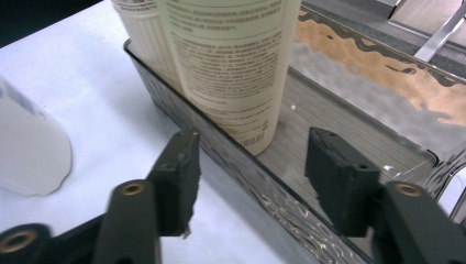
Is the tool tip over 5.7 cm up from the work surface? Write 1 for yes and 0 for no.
1
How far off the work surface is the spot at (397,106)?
2.7 cm
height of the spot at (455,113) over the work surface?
4.8 cm
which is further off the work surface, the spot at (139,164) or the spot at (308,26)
the spot at (308,26)
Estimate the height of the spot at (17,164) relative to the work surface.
4.8 cm
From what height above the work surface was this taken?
20.6 cm
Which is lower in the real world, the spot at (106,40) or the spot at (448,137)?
the spot at (106,40)
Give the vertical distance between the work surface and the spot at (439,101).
5.1 cm
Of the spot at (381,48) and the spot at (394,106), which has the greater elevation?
the spot at (381,48)
